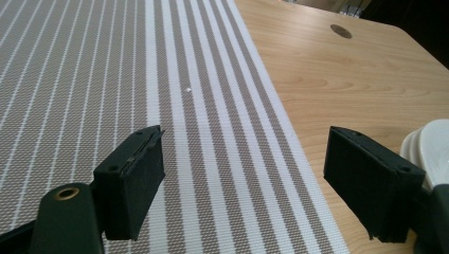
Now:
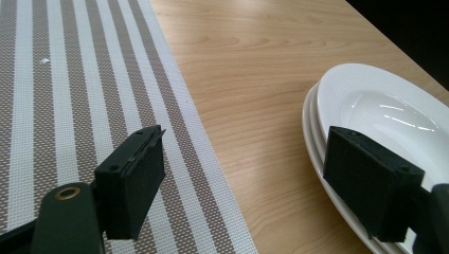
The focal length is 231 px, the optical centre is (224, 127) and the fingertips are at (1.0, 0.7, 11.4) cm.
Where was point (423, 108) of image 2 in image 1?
out of view
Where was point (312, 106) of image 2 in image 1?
[413, 155]
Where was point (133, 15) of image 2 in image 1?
[244, 56]
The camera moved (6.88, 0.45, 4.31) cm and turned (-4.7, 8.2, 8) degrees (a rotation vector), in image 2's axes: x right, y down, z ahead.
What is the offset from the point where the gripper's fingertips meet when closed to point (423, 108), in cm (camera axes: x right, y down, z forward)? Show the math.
Match in image 1: out of view, so can't triangulate
Estimated depth ≈ 24.0 cm
Right of the camera ≈ 20.9 cm
Down from the camera ≈ -2.0 cm
Offset = (right, down, depth) - fingertips = (20.9, -2.0, 24.0) - (1.0, 0.7, 11.4) = (19.9, -2.7, 12.6) cm
Between the fingers? no
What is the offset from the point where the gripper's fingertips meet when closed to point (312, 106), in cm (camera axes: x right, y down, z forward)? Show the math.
Match in image 1: (413, 155)
Lens distortion: small
Without the rotation = (413, 155) rotated by (4.7, -8.2, -8) degrees = (364, 112)
Shift in x = 364 - 312 = 52 px
Pixels from centre = 364 - 224 = 140 px
Depth = (focal length × move right - pixels from centre × move ahead) / shift = (231 × 6.88 - 140 × 4.31) / 52 = (1589.28 - 603.4) / 52 = 985.88 / 52 = 19.0 cm
Right of the camera = (x - centre x) × depth / focal length = (312 - 224) × 19.0 / 231 = 7.2 cm
Down from the camera = (y - centre y) × depth / focal length = (106 - 127) × 19.0 / 231 = -1.7 cm
Offset = (right, down, depth) - fingertips = (7.2, -1.7, 19.0) - (1.0, 0.7, 11.4) = (6.2, -2.4, 7.6) cm
Between the fingers? no
